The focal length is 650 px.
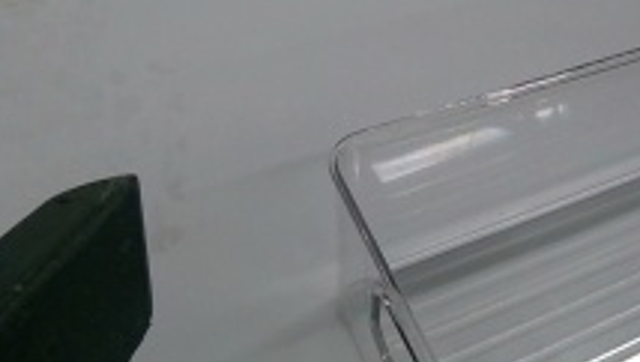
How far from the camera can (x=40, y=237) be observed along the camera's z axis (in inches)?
3.06

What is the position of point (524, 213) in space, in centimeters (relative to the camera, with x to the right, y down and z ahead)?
(7.9, 1.3, 24.6)

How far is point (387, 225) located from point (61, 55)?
0.17 meters

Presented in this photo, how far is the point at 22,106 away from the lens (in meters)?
0.29

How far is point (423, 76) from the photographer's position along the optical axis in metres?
0.29

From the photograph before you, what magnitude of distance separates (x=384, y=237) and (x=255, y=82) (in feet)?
0.32

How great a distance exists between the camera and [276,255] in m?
0.24

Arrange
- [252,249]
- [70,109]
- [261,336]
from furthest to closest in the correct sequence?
[70,109], [252,249], [261,336]

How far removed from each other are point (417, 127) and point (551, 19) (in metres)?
0.18

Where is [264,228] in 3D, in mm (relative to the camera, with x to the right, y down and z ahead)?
(-20, 18, 246)

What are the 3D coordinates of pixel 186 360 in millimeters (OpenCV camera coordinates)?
(-43, 58, 216)

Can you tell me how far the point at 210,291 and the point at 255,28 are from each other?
140 mm

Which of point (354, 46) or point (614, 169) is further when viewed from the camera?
point (354, 46)

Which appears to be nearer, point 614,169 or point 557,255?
point 557,255

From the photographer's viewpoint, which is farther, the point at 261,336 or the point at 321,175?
the point at 321,175

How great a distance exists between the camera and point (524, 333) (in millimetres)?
217

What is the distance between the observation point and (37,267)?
72 millimetres

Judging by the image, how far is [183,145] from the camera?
27.1 centimetres

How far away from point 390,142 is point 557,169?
0.12 m

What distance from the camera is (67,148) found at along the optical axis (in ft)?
0.89

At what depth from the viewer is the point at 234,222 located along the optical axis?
24.8 centimetres

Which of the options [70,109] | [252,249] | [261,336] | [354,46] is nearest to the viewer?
[261,336]

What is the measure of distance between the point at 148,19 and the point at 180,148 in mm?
87
